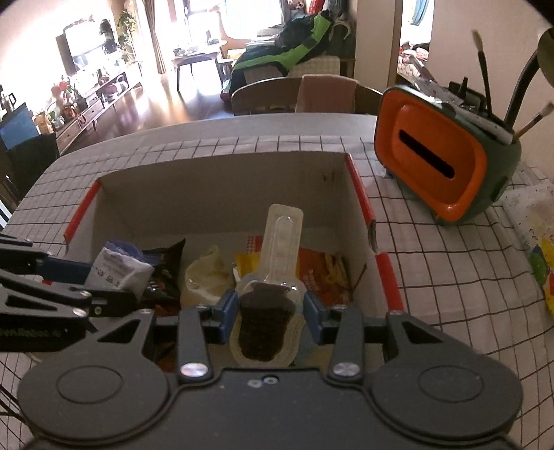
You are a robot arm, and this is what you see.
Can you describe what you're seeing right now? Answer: I see my black gripper fingers at a pale, long-necked item with a dark lower part, in front of an open box of assorted items on a table in a room.
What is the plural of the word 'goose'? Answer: Geese
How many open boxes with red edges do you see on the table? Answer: There is one open box with red edges.
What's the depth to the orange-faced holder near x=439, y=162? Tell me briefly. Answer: 26 centimetres.
